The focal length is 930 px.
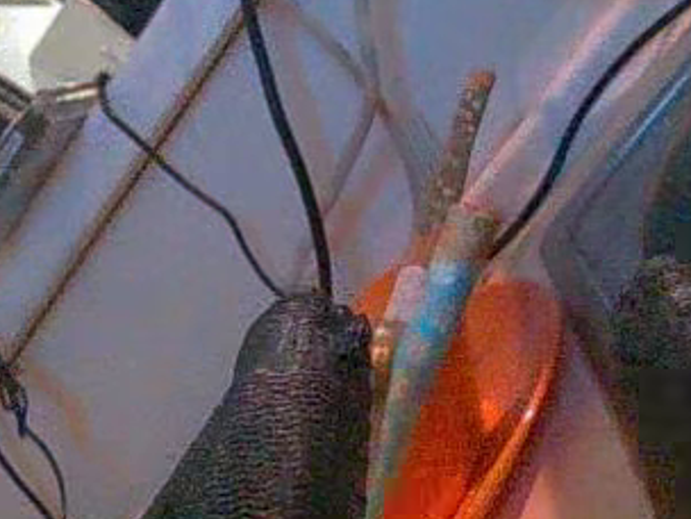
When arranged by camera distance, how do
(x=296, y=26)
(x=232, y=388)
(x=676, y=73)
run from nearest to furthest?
(x=232, y=388) → (x=676, y=73) → (x=296, y=26)

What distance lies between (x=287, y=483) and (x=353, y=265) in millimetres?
467

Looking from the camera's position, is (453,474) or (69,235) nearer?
(453,474)

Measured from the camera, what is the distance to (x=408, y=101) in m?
0.512

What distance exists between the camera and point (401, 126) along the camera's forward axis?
20.25 inches

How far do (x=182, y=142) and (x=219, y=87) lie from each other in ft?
0.125

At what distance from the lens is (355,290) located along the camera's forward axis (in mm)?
542

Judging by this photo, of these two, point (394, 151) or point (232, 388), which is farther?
point (394, 151)

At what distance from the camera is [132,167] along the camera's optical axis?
1.746ft

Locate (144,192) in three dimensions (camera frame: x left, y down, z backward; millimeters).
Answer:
(114, -39, -537)

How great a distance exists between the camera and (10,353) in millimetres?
575

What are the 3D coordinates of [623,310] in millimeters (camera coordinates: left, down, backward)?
(-30, 6, -98)

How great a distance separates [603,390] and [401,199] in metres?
0.244

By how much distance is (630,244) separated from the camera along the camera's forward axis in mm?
375

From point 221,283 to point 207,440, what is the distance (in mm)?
474

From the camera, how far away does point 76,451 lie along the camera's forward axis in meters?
0.596

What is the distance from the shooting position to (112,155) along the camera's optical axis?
0.530 meters

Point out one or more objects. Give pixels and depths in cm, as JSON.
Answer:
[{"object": "orange bowl", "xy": [453, 417], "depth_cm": 34.5}]
